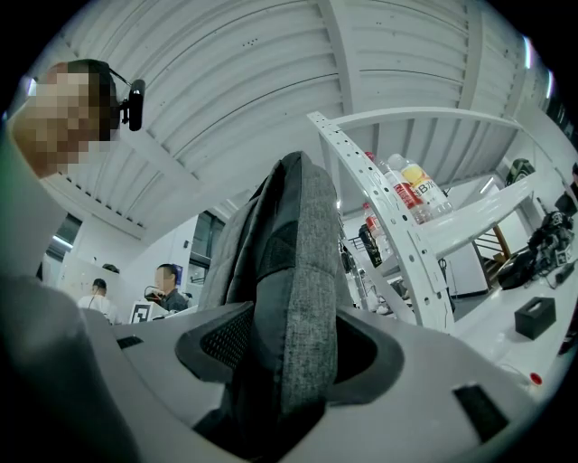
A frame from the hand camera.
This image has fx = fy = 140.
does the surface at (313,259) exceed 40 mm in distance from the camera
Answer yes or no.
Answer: Yes
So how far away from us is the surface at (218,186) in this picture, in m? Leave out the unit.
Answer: 1.355
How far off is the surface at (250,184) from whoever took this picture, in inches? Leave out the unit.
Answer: 54.8
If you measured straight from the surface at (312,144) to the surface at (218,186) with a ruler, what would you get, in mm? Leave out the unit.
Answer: 1130
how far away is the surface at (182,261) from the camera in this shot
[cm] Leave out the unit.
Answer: 280.4
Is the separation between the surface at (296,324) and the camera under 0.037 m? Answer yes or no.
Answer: No
